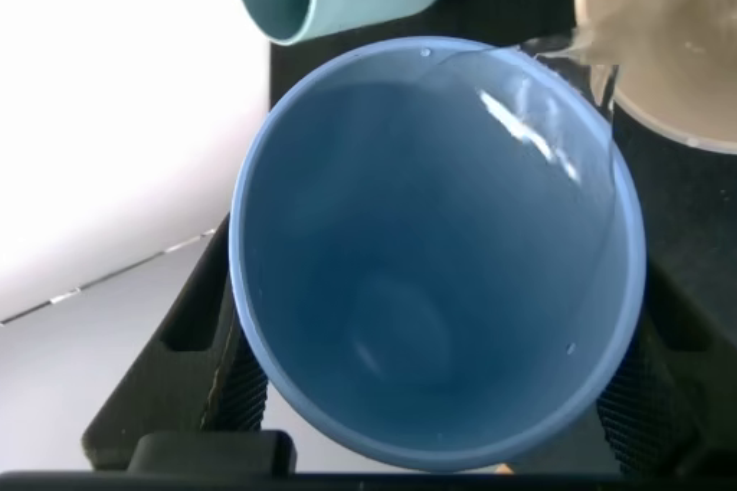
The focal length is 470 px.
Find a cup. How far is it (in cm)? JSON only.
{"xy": [357, 6], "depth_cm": 22.1}
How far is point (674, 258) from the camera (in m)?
0.23
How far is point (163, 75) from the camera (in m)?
0.39
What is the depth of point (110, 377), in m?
0.43
